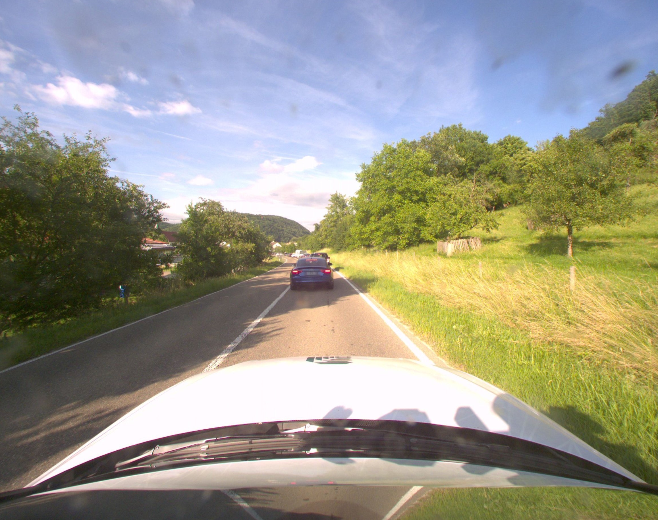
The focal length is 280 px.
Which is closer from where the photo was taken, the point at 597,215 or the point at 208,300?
the point at 208,300

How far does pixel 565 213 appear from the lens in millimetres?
11055

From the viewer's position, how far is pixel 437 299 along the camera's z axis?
7.45 m

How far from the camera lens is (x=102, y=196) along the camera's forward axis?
325 inches

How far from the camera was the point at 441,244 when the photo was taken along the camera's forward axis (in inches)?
800

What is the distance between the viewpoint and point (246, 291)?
36.9 feet

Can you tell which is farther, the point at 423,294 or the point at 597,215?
the point at 597,215

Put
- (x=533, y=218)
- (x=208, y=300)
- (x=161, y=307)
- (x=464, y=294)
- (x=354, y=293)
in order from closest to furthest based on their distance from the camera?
(x=464, y=294) → (x=161, y=307) → (x=208, y=300) → (x=354, y=293) → (x=533, y=218)

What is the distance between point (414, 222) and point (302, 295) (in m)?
20.0

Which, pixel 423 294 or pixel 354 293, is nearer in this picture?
pixel 423 294

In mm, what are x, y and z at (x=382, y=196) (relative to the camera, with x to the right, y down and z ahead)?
(5500, -6481, 28506)

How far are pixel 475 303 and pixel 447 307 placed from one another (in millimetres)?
629

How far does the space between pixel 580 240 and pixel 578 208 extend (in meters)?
7.15

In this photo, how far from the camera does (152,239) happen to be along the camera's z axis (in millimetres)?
10363

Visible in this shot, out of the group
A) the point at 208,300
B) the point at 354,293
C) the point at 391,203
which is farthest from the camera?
the point at 391,203

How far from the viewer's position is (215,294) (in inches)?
422

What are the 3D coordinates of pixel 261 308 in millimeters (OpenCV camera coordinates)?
(-1885, 1336, 7720)

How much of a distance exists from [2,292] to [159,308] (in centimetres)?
301

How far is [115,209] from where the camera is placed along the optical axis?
343 inches

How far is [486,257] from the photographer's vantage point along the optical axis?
51.3 ft

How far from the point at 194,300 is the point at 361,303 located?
576 cm

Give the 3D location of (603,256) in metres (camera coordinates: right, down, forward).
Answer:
(10.03, -0.13, 10.24)

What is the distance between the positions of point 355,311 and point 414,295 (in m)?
2.23
